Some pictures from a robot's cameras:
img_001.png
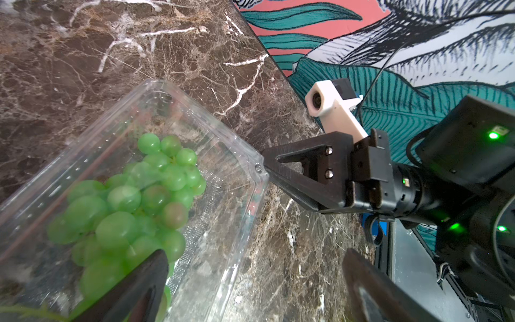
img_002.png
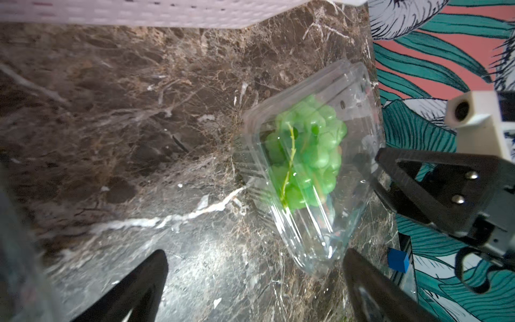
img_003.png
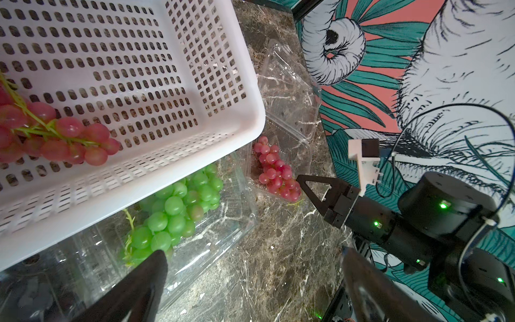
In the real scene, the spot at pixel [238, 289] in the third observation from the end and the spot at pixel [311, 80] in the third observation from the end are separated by 40.3 centimeters, point to point.
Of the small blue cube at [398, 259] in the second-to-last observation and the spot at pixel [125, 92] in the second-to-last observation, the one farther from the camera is the small blue cube at [398, 259] in the second-to-last observation.
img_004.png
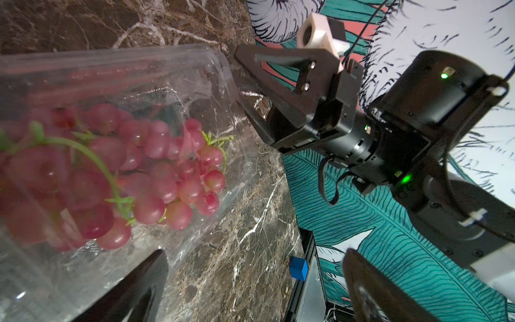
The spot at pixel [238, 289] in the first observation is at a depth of 19.1 centimeters.
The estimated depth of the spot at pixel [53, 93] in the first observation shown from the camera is 15.2 centimeters.
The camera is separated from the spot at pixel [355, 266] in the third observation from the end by 8.3 centimeters.
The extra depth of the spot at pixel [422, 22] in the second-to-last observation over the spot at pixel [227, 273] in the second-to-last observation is 10.4 centimeters.
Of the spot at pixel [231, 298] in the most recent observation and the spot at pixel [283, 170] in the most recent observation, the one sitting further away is the spot at pixel [283, 170] in the most recent observation.
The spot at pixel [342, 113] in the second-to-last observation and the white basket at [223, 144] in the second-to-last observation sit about 50.8 centimeters from each other.
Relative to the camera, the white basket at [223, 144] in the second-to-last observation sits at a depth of 19.6 centimeters.
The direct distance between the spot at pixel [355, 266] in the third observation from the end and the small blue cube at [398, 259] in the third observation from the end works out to 44.2 centimeters.
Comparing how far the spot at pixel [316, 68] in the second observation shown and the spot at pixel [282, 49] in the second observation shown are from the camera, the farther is the spot at pixel [316, 68] in the second observation shown.
